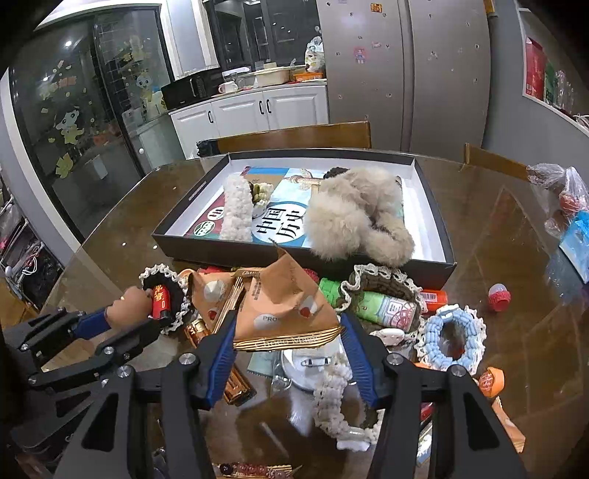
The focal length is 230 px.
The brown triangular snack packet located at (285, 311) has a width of 4.6 cm.
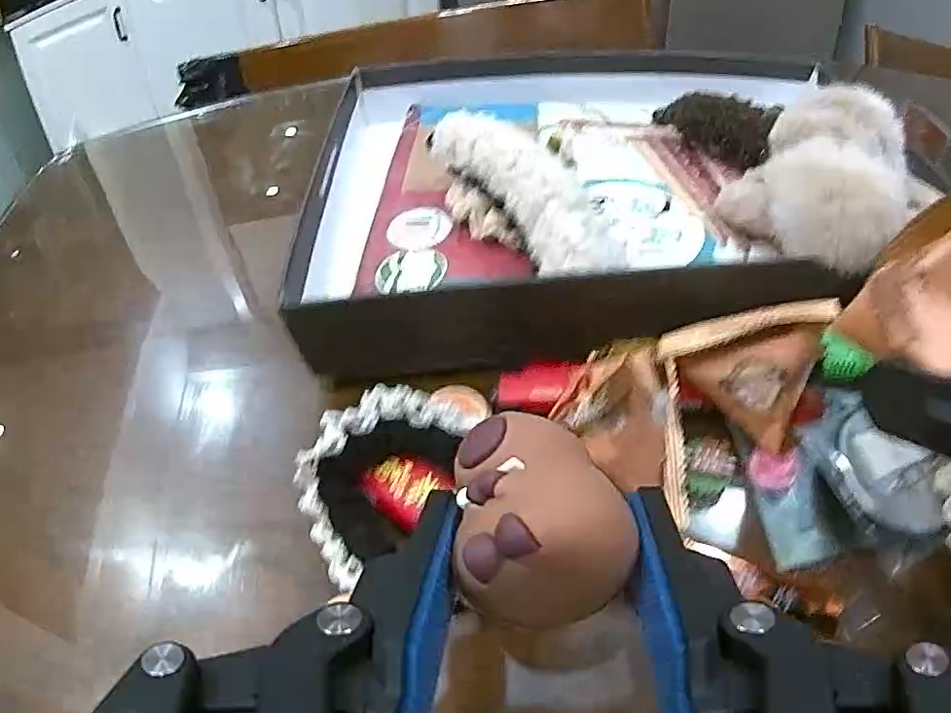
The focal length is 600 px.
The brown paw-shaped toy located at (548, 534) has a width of 3.2 cm.
